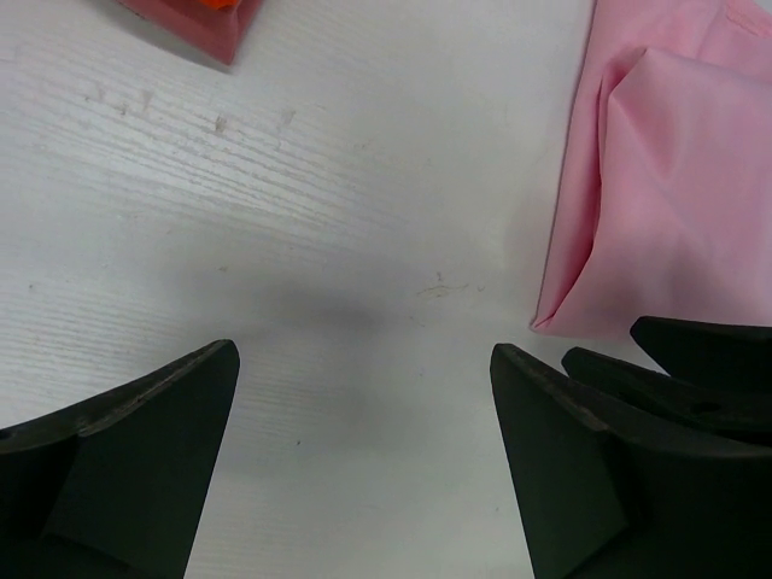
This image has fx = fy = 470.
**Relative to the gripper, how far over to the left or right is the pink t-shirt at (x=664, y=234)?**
16.4 cm right.

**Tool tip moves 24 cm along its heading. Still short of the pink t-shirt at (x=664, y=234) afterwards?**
No.

